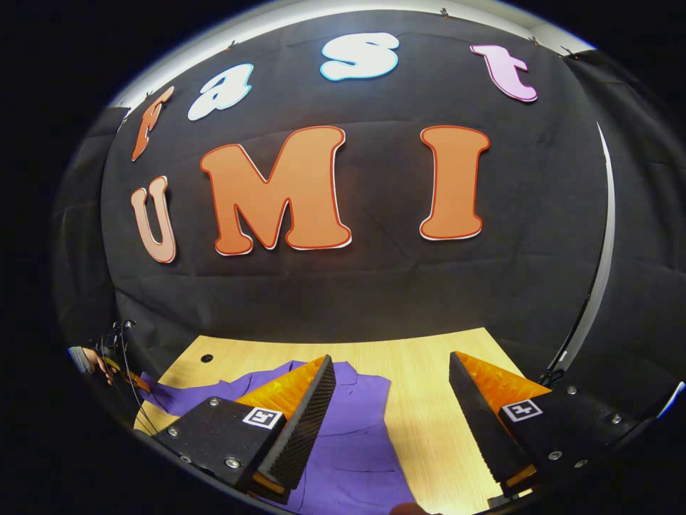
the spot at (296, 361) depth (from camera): 61.5 cm
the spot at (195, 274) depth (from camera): 59.3 cm
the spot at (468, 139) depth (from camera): 38.5 cm
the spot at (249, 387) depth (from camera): 49.4 cm
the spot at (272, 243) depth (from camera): 52.0 cm
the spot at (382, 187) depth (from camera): 45.2 cm
